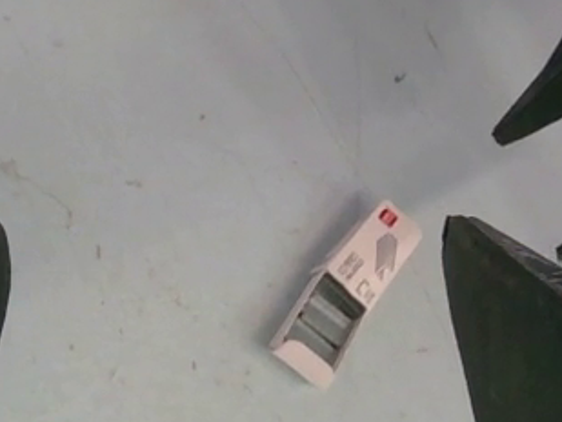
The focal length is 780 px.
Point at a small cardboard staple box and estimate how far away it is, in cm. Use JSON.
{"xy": [361, 268], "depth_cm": 36.6}
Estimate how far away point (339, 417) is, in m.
0.350
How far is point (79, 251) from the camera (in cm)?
33.0
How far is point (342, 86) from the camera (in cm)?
44.0
